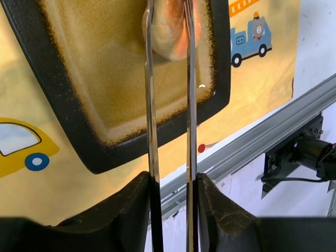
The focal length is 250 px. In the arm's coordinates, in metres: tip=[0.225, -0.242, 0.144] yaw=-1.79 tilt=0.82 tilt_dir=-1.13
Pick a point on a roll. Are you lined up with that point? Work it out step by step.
Roll: at (172, 29)
Where the gripper would land if it went straight down: (100, 130)
Offset right in the image ≈ 0.059 m
Offset up in the image ≈ 0.085 m
Image right, in the arm's axes = (cos(yaw), sin(yaw)) = (cos(-1.79), sin(-1.79)) = (-0.217, -0.976)
Image up, in the arm's axes = (-sin(yaw), cos(yaw)) = (0.976, -0.217)
Move = offset right × image right + offset up × image up = 0.059 × (-0.217, -0.976) + 0.085 × (0.976, -0.217) = (0.070, -0.076) m
New position = tip + move = (0.225, -0.242) + (0.070, -0.076) = (0.295, -0.318) m
Length of the move = √(0.070² + (-0.076)²) = 0.103 m
Lined up (within 0.02 m)? 0.103 ≥ 0.02, so no
